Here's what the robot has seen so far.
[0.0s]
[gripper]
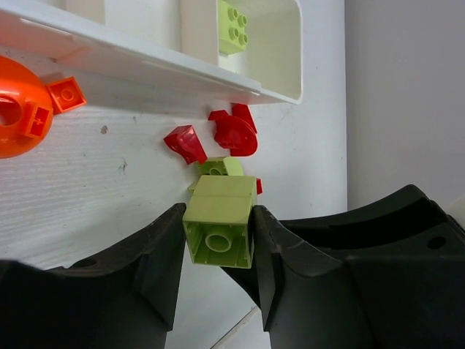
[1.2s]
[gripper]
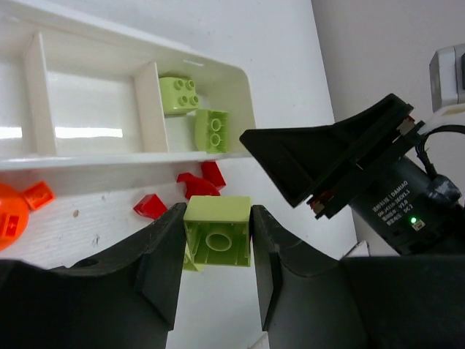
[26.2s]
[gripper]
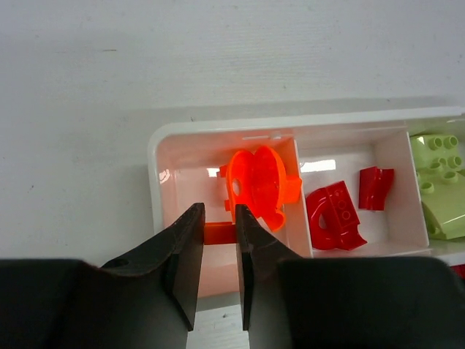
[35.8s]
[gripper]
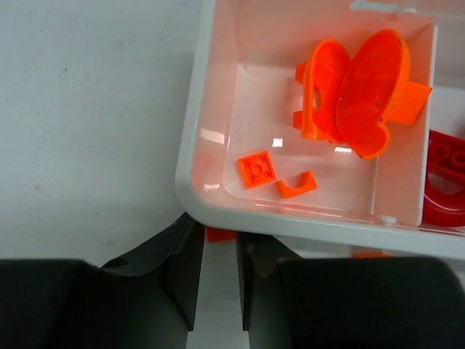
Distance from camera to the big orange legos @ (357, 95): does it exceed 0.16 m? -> no
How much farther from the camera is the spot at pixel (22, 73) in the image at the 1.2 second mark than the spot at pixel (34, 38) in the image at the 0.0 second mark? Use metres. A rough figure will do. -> 0.08
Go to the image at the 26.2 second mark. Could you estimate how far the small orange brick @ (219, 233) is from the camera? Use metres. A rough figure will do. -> 0.14
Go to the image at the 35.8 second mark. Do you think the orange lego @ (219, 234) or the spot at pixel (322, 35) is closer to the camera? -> spot at pixel (322, 35)
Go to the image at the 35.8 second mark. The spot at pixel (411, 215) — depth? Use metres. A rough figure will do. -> 0.11
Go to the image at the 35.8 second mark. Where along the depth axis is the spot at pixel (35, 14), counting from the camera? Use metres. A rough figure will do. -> 0.16
